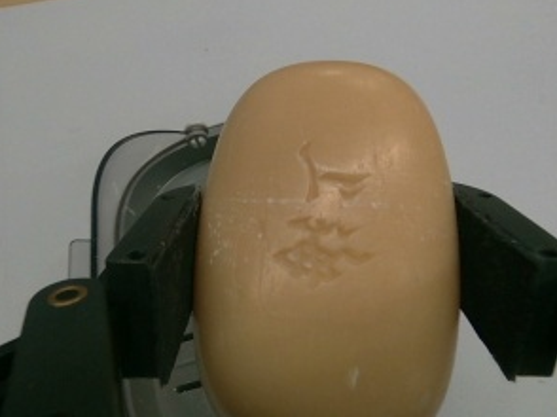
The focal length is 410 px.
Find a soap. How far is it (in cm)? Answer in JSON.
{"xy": [324, 292], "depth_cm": 7.4}
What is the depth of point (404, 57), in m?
0.267
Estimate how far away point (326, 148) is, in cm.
8.4
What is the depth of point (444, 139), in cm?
23.2
